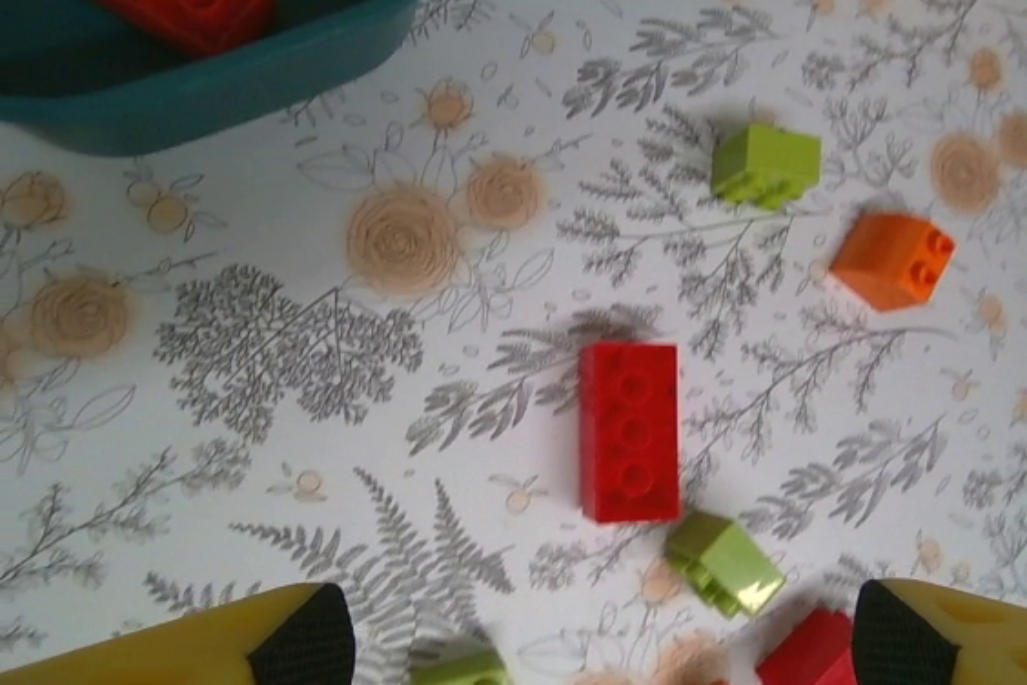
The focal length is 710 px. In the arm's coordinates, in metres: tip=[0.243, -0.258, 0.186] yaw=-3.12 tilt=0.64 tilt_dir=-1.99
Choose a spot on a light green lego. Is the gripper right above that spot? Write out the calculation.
Light green lego: pixel (731, 572)
Where the gripper would land: (458, 506)
Error right in the picture ~ 0.093 m
Error up in the picture ~ -0.024 m
Picture right, in the arm's axes = (cos(yaw), sin(yaw)) = (cos(-3.12), sin(-3.12)) = (-1.000, -0.022)
Picture up, in the arm's axes = (-sin(yaw), cos(yaw)) = (0.022, -1.000)
Move = error right * picture right + error up * picture up = 0.093 * (-1.000, -0.022) + (-0.024) * (0.022, -1.000) = (-0.094, 0.022) m
Target = tip + move = (0.243, -0.258) + (-0.094, 0.022) = (0.149, -0.236) m
Length of the move = sqrt((-0.094)**2 + 0.022**2) = 0.097 m
Lined up (within 0.02 m)? 0.097 >= 0.02, so no
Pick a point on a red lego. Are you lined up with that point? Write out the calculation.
Red lego: pixel (629, 425)
Where the gripper would land: (458, 506)
Error right in the picture ~ 0.058 m
Error up in the picture ~ 0.028 m
Picture right, in the arm's axes = (cos(yaw), sin(yaw)) = (cos(-3.12), sin(-3.12)) = (-1.000, -0.022)
Picture up, in the arm's axes = (-sin(yaw), cos(yaw)) = (0.022, -1.000)
Move = error right * picture right + error up * picture up = 0.058 * (-1.000, -0.022) + 0.028 * (0.022, -1.000) = (-0.057, -0.029) m
Target = tip + move = (0.243, -0.258) + (-0.057, -0.029) = (0.186, -0.287) m
Length of the move = sqrt((-0.057)**2 + (-0.029)**2) = 0.064 m
Lined up (within 0.02 m)? 0.064 >= 0.02, so no
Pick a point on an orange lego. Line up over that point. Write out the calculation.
Orange lego: pixel (893, 261)
Where the gripper would land: (458, 506)
Error right in the picture ~ 0.172 m
Error up in the picture ~ 0.093 m
Picture right, in the arm's axes = (cos(yaw), sin(yaw)) = (cos(-3.12), sin(-3.12)) = (-1.000, -0.022)
Picture up, in the arm's axes = (-sin(yaw), cos(yaw)) = (0.022, -1.000)
Move = error right * picture right + error up * picture up = 0.172 * (-1.000, -0.022) + 0.093 * (0.022, -1.000) = (-0.170, -0.097) m
Target = tip + move = (0.243, -0.258) + (-0.170, -0.097) = (0.073, -0.355) m
Length of the move = sqrt((-0.170)**2 + (-0.097)**2) = 0.196 m
Lined up already (within 0.02 m)? 0.196 >= 0.02, so no
